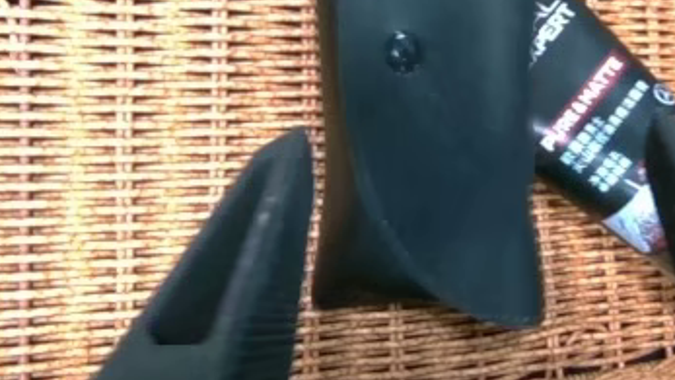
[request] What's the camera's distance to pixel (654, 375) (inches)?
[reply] 9.0 inches from the camera.
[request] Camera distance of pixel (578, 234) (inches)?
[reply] Pixel (578, 234) sits about 9.5 inches away.
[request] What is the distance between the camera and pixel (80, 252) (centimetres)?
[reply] Pixel (80, 252) sits about 20.9 centimetres away.
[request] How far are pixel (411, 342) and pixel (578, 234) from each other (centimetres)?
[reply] Just about 8.0 centimetres.
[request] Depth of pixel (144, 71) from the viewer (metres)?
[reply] The depth is 0.216 metres.
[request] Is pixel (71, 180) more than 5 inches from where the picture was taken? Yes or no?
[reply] yes
